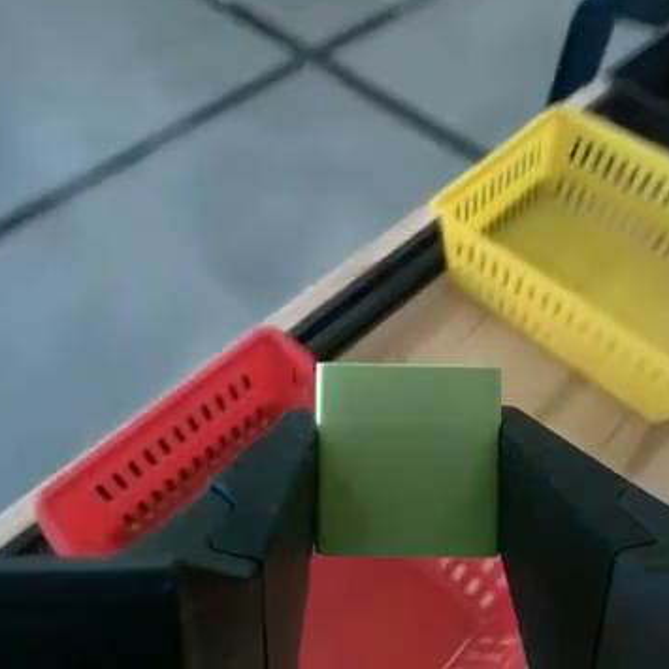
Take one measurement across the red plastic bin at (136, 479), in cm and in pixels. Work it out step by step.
Real size ~ 11.4 cm
Edge pixels: (51, 542), (306, 351)
Size in the image = sqrt((306 - 51)**2 + (542 - 351)**2) = 319 px
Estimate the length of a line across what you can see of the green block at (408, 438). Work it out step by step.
Real size ~ 3.2 cm
Edge pixels: (408, 366), (408, 554)
Size in the image = 554 - 366 = 188 px
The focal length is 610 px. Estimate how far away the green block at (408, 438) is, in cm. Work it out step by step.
Depth = focal length * real size / size in the image = 610 * 3.2 / 188 = 10.4 cm
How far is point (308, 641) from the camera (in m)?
0.24
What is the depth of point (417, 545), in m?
0.10
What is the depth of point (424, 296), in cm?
33.3
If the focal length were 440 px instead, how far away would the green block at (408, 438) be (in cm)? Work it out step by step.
Depth = focal length * real size / size in the image = 440 * 3.2 / 188 = 7.5 cm
